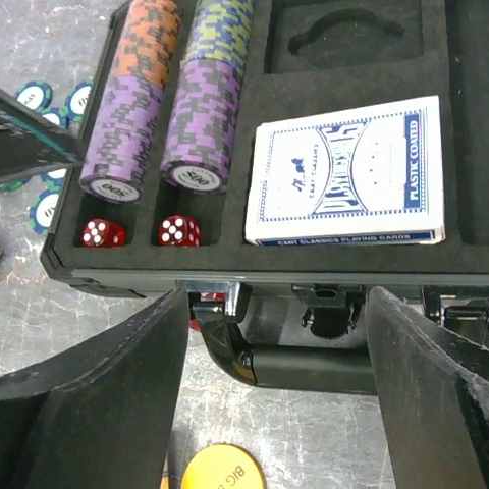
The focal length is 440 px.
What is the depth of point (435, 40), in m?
0.24
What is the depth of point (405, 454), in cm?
9.9
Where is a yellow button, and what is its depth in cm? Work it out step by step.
Position in the image: (221, 468)
Opposite edges: (187, 466), (259, 466)
Span in the image = 259 - 187 = 72 px
Actual span ~ 4.1 cm
Distance from the camera = focal length * actual span / span in the image = 440 * 4.1 / 72 = 25.1 cm
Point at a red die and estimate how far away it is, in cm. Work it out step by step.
Position in the image: (104, 234)
Opposite edges: (83, 233), (125, 233)
Span in the image = 125 - 83 = 42 px
Actual span ~ 2.3 cm
Distance from the camera = focal length * actual span / span in the image = 440 * 2.3 / 42 = 24.1 cm
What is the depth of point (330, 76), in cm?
24.4
